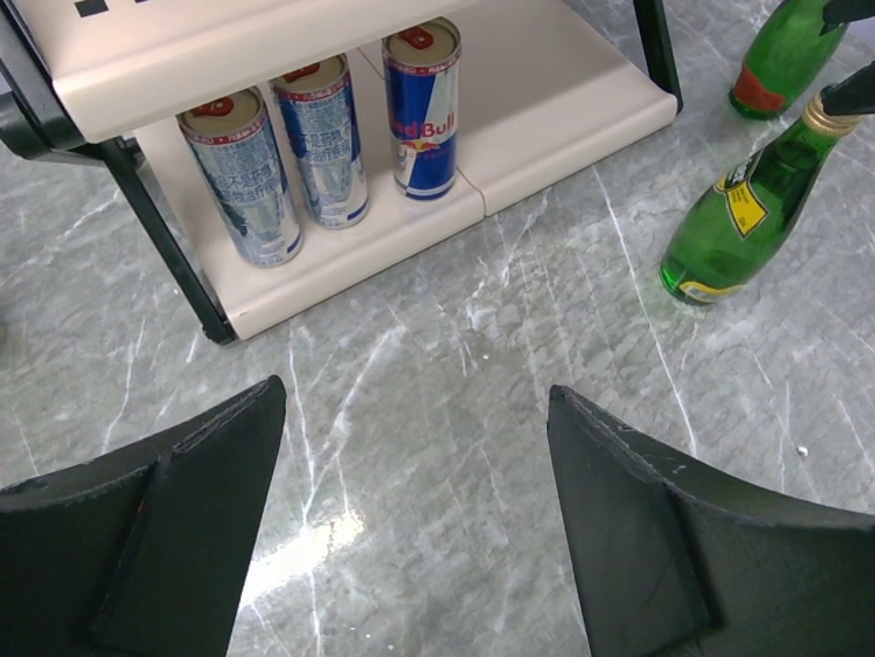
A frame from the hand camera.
Which is closer to the hand's fingertips, the blue can located at column 420, row 55 or the cream board located at column 533, row 126? Answer: the blue can
